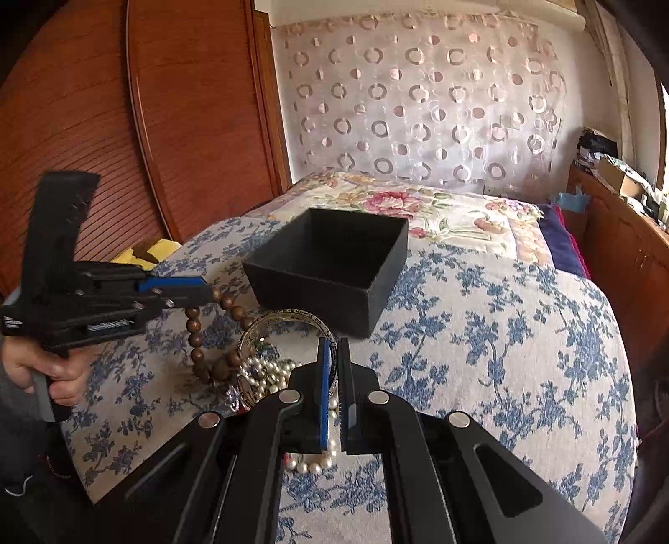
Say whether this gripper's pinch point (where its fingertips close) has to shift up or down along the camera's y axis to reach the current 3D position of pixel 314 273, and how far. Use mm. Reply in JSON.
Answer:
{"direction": "up", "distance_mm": 47}

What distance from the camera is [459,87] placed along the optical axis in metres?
1.31

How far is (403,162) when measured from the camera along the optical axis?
6.222 feet

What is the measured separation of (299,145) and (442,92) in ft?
4.44

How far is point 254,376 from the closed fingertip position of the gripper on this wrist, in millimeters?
79

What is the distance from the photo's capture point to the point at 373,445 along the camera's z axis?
0.222ft

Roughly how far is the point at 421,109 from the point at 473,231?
1.30 metres

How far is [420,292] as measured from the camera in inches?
10.17

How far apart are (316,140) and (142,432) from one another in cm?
236.1

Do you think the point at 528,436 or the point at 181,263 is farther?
the point at 181,263

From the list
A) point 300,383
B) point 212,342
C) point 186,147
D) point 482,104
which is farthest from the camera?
point 482,104

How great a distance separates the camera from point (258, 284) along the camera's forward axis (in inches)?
9.62

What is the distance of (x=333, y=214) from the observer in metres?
0.30

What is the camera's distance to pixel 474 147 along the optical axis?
1.56 metres

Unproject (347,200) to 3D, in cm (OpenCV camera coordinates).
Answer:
(6.8, -40.1, 122.5)

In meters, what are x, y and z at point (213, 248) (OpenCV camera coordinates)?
(-0.201, -0.057, 0.395)

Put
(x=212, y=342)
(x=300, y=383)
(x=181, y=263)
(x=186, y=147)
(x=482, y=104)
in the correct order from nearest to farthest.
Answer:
(x=300, y=383), (x=212, y=342), (x=181, y=263), (x=186, y=147), (x=482, y=104)

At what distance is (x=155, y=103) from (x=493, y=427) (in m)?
1.17

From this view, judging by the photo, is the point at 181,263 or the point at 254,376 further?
the point at 181,263

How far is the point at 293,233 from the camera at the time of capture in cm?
29.9

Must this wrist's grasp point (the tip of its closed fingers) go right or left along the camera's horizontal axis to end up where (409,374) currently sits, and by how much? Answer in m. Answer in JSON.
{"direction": "right", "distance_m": 0.059}

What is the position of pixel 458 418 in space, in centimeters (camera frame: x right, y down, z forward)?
(3.8, 4.1, 6.4)

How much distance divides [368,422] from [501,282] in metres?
0.26

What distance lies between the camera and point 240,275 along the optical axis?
0.32m

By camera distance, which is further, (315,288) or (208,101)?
(208,101)

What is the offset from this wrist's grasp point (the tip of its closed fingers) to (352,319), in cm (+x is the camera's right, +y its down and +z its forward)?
(1.4, -0.7, 7.9)

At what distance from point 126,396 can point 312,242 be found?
0.29 meters
